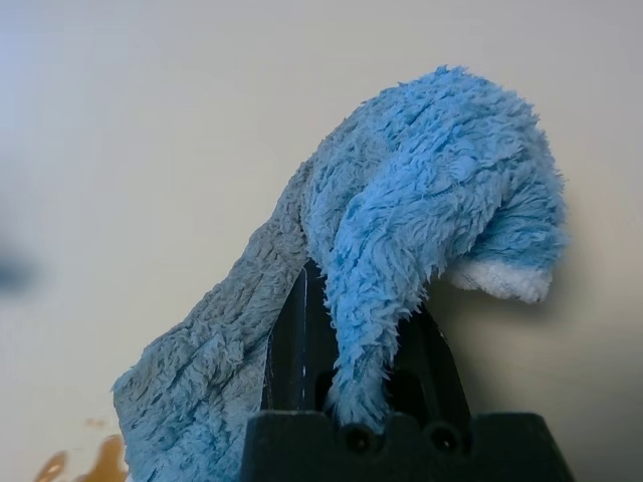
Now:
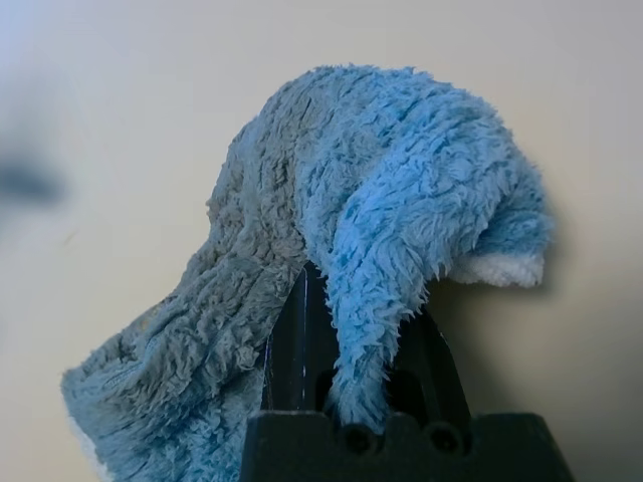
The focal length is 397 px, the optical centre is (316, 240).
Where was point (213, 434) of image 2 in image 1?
moved
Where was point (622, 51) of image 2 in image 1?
[615, 102]
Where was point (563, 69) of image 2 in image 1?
[563, 120]
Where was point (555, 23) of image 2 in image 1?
[542, 81]
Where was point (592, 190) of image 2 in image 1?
[629, 230]
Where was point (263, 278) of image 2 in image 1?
moved
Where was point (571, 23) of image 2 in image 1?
[558, 81]
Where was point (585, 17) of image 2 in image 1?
[569, 75]
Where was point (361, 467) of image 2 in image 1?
on the gripper
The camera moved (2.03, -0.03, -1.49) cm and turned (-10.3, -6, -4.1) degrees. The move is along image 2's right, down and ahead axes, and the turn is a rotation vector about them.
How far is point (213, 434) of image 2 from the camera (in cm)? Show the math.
Same point in image 1: it moved, so can't triangulate
Depth by eye ≈ 10.5 cm
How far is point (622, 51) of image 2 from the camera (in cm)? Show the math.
Same point in image 1: (615, 102)
Lens distortion: small
Corrected for the turn = (615, 102) rotated by (10.3, 6, 4.1) degrees = (730, 25)
Parallax in x = 730 − 622 = 108 px
Pixels from centre = 730 − 316 = 414 px
Depth = (focal length × move right − pixels from centre × move ahead) ÷ parallax = (397 × 2.03 − 414 × (-1.49)) ÷ 108 = (805.91 − (-616.86)) ÷ 108 = 1422.77 ÷ 108 = 13.2 cm
